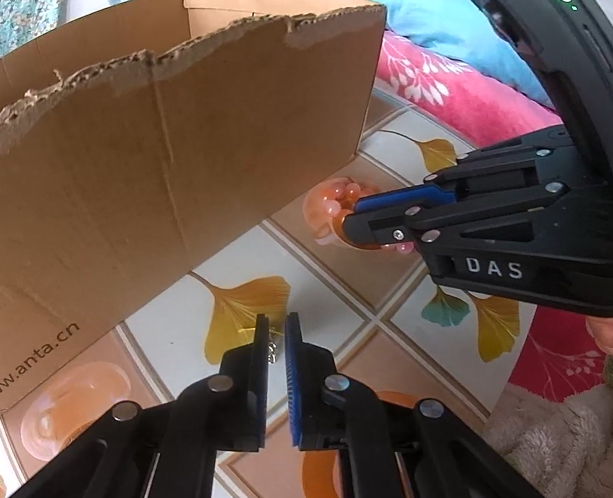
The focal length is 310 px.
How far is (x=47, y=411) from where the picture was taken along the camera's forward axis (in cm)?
9.2

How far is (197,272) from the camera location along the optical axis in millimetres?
150

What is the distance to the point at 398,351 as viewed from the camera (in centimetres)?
13.6

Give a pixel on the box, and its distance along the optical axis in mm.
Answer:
(98, 195), 79 mm

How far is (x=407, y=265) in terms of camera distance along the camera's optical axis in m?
0.166

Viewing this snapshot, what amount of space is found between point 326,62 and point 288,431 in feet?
0.536

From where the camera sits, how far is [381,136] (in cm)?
23.7

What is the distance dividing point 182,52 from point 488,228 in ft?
0.356

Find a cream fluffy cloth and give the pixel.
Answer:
[558,437]

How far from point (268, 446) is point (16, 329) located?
0.371ft

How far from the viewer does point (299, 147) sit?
15.3 centimetres

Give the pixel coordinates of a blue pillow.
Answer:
(434,2)

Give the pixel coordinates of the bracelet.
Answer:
(338, 197)

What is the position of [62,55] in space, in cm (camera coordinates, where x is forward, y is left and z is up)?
(15.9, 20.4, 17.2)

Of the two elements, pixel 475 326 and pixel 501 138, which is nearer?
pixel 475 326

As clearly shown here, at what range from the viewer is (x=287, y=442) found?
4.24 inches

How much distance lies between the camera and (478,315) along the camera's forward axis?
0.494 feet

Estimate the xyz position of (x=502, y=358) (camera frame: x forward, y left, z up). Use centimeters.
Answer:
(13.6, -11.1, -5.9)

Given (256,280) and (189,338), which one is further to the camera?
(256,280)

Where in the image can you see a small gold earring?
(271, 352)

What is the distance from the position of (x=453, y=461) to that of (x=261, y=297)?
114mm
